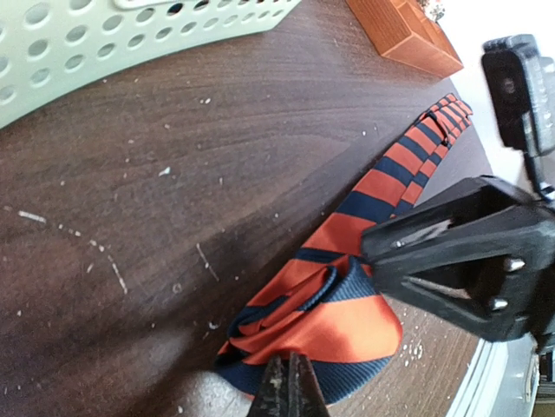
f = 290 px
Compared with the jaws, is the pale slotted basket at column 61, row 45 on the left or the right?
Left

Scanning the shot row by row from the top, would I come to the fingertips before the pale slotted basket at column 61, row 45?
No

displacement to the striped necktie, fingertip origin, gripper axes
1.0 centimeters right / 2.3 centimeters up / 0.6 centimeters forward

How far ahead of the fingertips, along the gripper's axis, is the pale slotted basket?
2.1 centimeters

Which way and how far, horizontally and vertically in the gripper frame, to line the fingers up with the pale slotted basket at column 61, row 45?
7.8 centimeters left / 11.1 centimeters up

